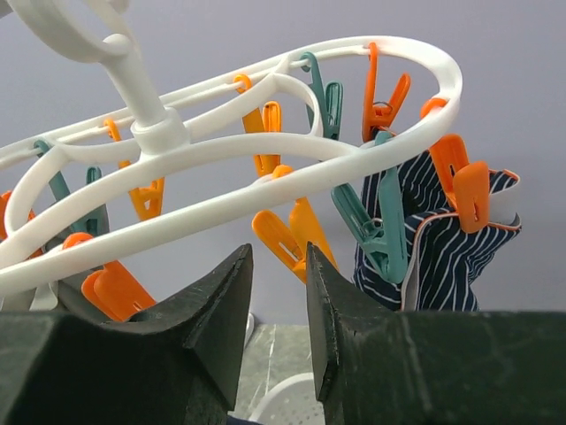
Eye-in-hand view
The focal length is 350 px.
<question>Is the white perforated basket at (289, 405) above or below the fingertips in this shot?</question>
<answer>Below.</answer>
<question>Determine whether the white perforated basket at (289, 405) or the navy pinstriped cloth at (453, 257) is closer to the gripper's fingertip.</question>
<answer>The navy pinstriped cloth.</answer>
